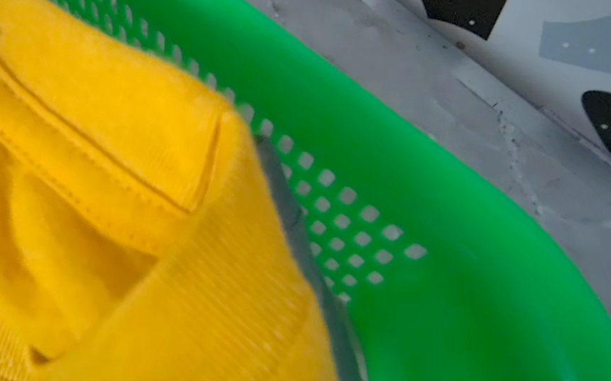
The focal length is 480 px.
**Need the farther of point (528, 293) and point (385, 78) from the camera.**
point (385, 78)

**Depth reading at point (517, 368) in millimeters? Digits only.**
135

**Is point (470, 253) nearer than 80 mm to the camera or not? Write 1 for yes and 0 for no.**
0

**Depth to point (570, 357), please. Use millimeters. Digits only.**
128

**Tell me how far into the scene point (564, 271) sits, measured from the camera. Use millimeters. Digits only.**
131

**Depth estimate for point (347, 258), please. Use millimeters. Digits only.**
165

